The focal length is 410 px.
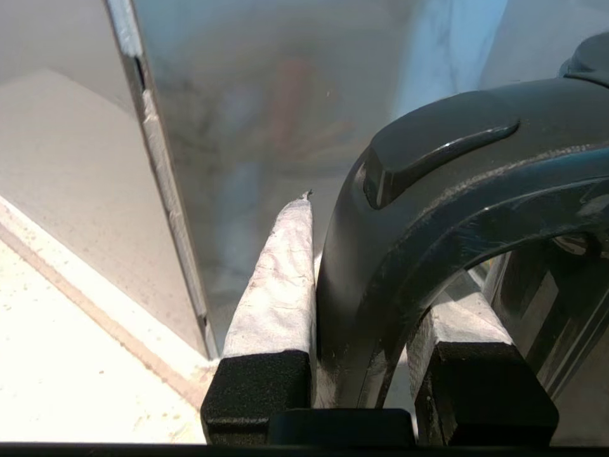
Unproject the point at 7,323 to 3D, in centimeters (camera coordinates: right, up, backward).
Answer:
(-20.5, -6.6, -28.9)

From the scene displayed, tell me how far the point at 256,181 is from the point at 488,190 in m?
0.123

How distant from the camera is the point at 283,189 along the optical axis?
0.209 metres

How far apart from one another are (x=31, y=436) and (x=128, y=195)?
18.1 centimetres

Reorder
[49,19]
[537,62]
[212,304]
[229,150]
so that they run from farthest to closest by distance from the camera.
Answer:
[537,62], [212,304], [229,150], [49,19]

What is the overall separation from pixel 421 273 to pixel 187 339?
0.182 meters

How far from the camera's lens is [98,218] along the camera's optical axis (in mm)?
204

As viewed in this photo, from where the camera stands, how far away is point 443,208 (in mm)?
77

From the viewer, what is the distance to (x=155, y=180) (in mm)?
138

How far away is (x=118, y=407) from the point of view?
25.3 centimetres

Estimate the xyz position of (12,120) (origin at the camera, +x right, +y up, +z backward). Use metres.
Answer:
(-0.140, 0.052, -0.202)

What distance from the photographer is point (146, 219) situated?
16.4 centimetres

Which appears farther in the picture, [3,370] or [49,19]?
[3,370]

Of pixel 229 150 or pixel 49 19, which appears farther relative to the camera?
pixel 229 150

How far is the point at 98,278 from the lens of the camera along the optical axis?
10.62 inches

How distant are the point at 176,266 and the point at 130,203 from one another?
3.1cm

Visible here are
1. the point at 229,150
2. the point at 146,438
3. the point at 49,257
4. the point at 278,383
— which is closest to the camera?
the point at 278,383

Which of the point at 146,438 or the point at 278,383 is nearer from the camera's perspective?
the point at 278,383

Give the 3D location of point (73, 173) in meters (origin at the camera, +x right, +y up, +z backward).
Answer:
(-0.104, 0.025, -0.188)

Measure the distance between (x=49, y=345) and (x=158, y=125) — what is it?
22.8 cm

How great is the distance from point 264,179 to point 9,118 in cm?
12.8

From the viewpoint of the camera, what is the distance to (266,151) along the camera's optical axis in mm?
181

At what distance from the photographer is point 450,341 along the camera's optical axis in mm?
87
